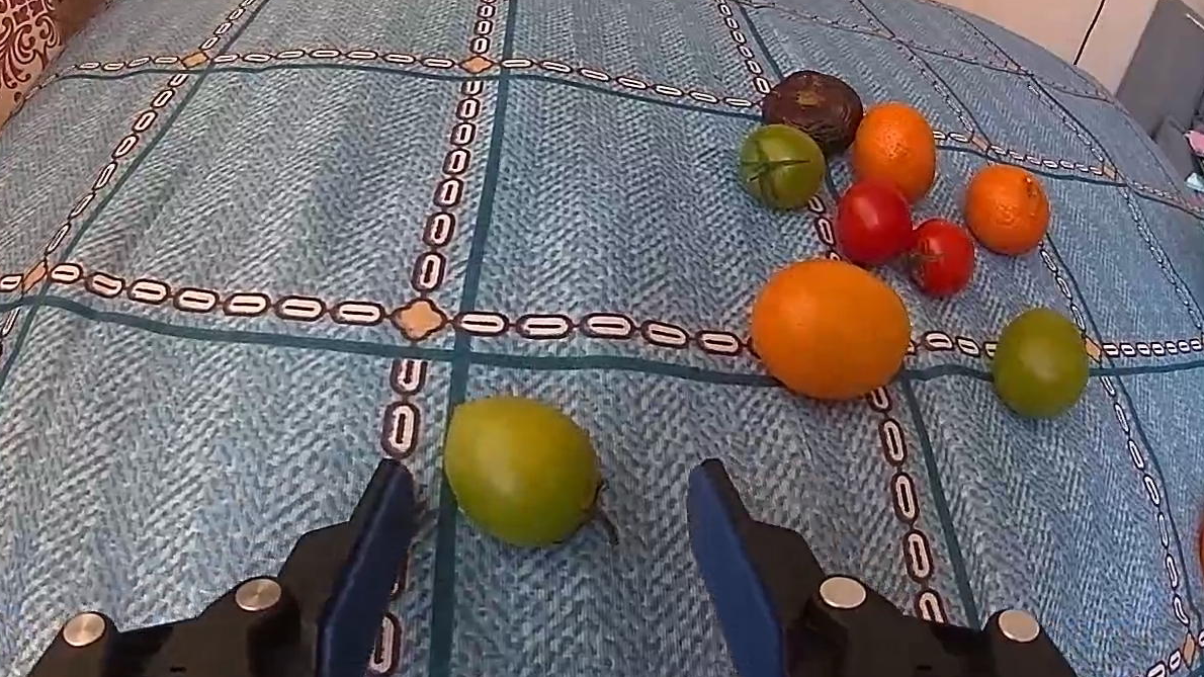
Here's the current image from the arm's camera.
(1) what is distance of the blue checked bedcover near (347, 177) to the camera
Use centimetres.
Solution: 18.5cm
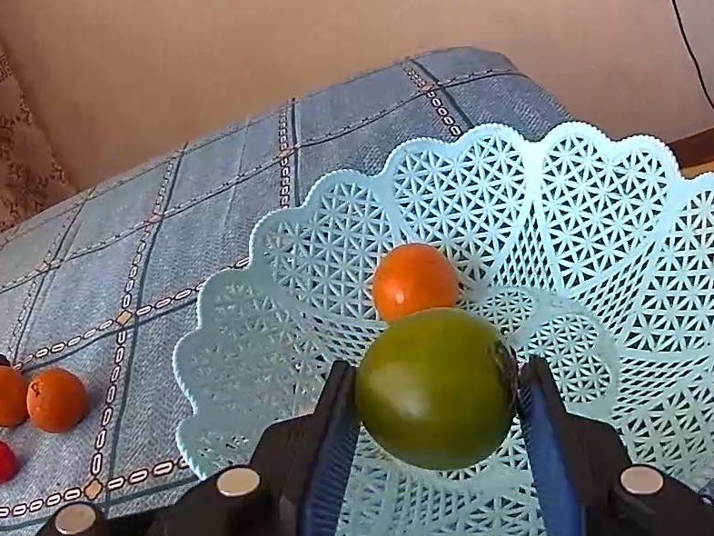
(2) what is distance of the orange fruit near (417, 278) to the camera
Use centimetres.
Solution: 23.3cm
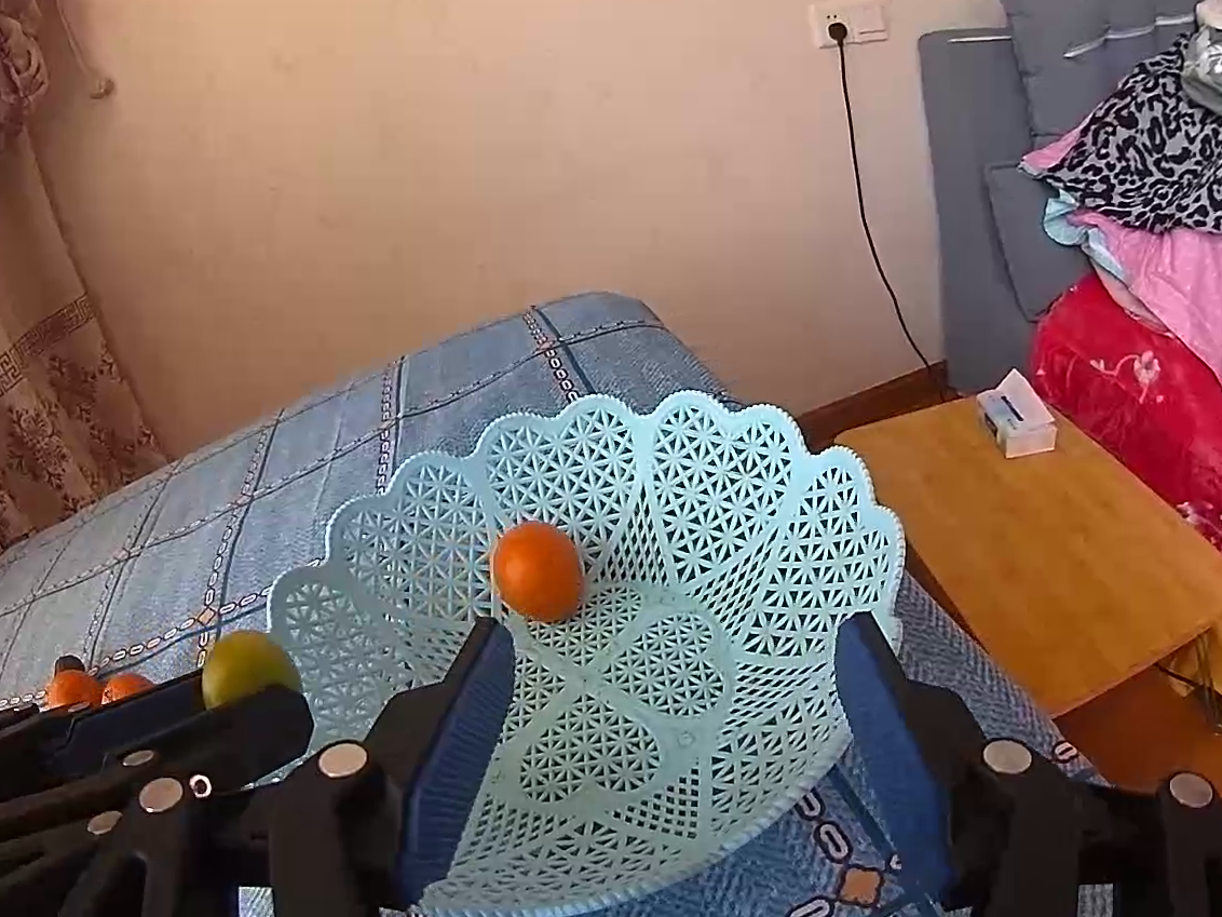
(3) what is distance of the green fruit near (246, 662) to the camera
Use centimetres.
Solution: 13.3cm
